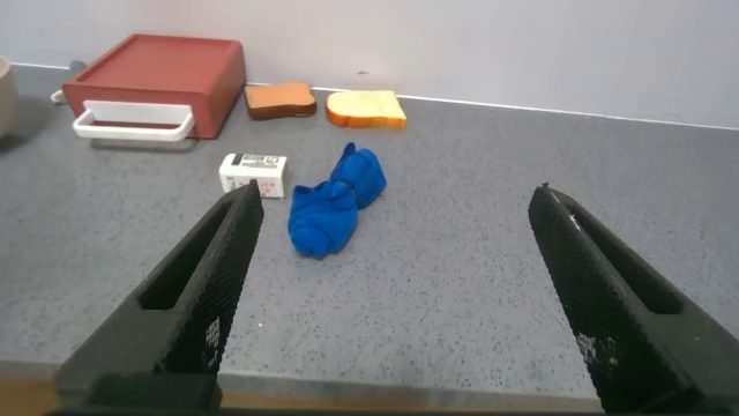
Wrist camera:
Could you tell me how long the handle at <117, 111> is in the real world? Answer in centimetres. Number only.
Answer:
15.7
What's the distance from my viewpoint to the handle at <117, 111>? Answer in centimetres. Number only.
Answer:
53.3
